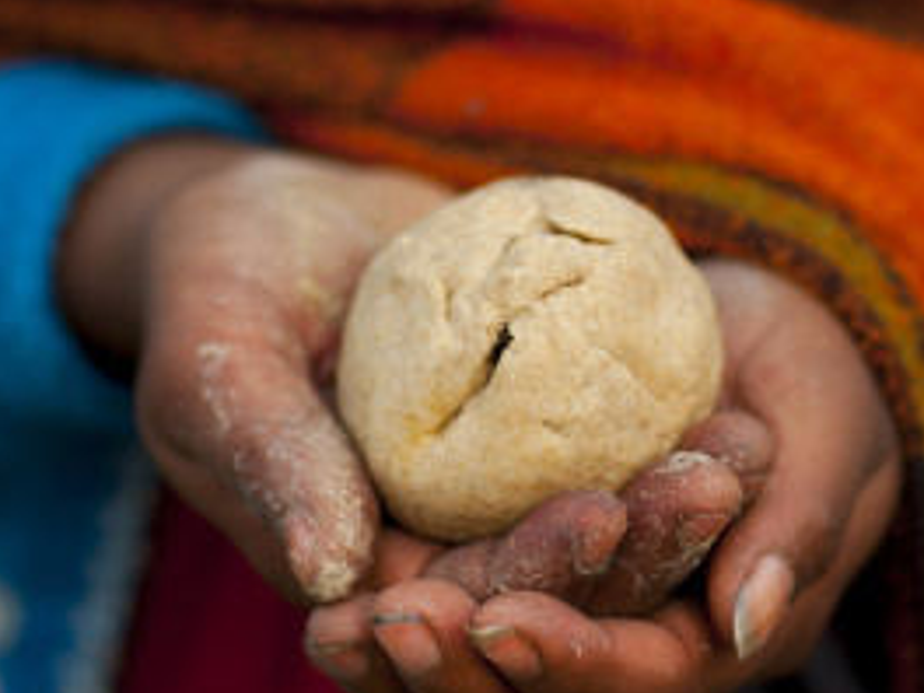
**Compute the depth of the pale dough ball in camera coordinates.**
352 mm

**Compute the depth of point column 603, row 327 in camera coordinates.**
355 mm

**Compute the depth of point column 845, row 302 in camera coordinates.**
384 mm

**Compute the depth of point column 323, row 117 in camera coordinates.**
452 mm

**Compute the depth of point column 355, row 236 in camera coordinates.**
397 mm

**Can you measure the pale dough ball at column 523, row 355 to point column 845, row 302?**
76 mm

**In three-dimensional space, how far apart are point column 323, row 117 and point column 355, row 236?**
66 mm

